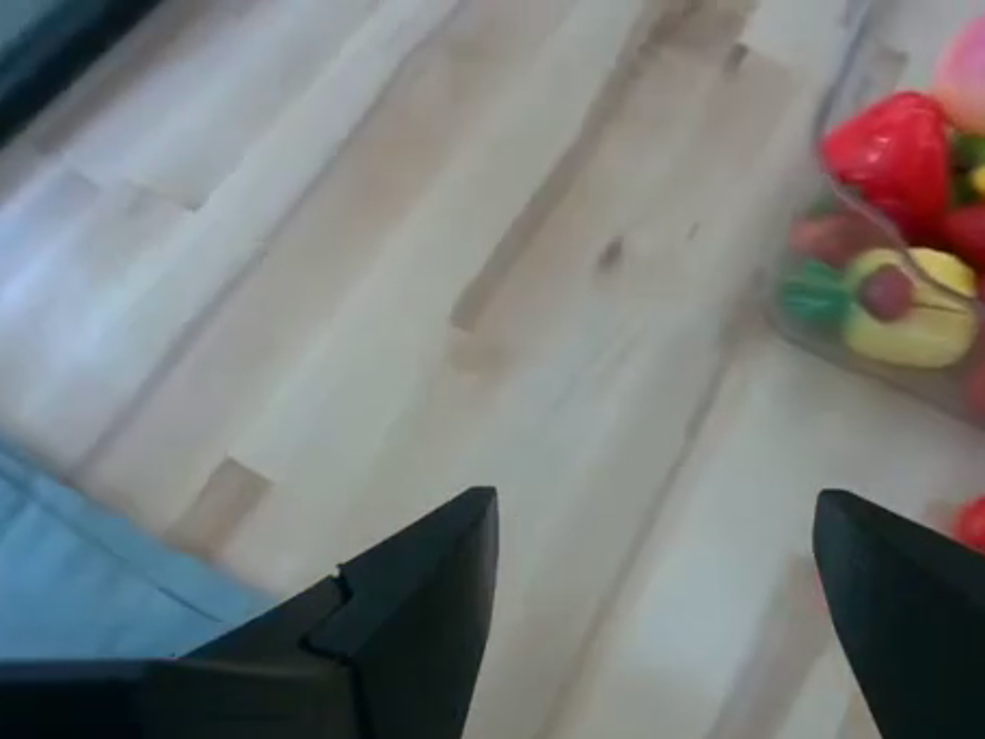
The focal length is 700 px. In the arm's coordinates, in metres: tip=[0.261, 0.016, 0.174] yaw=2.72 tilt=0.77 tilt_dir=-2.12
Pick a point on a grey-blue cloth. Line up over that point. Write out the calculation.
Grey-blue cloth: at (35, 575)
Going straight down, the gripper lands at: (571, 630)
Gap right in the image ≈ -0.198 m
Gap up in the image ≈ 0.016 m
Image right, in the arm's axes = (cos(yaw), sin(yaw)) = (cos(2.72), sin(2.72)) = (-0.912, 0.409)
Image up, in the arm's axes = (-sin(yaw), cos(yaw)) = (-0.409, -0.912)
Move = gap right · image right + gap up · image up = -0.198 · (-0.912, 0.409) + 0.016 · (-0.409, -0.912) = (0.174, -0.096) m
New position = tip + move = (0.261, 0.016) + (0.174, -0.096) = (0.435, -0.080) m
Length of the move = √(0.174² + (-0.096)²) = 0.199 m
Lined up already (within 0.02 m)? 0.199 ≥ 0.02, so no
